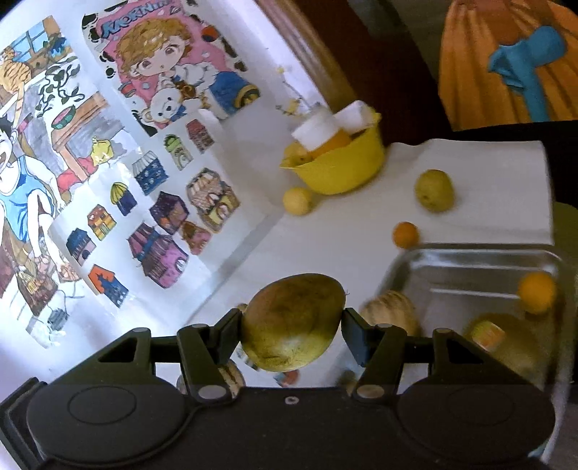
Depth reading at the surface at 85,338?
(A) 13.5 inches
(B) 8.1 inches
(A)
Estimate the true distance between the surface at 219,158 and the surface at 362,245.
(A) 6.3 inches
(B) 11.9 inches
(B)
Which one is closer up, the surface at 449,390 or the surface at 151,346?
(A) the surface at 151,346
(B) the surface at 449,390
(B)
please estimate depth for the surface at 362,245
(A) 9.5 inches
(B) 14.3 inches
(B)
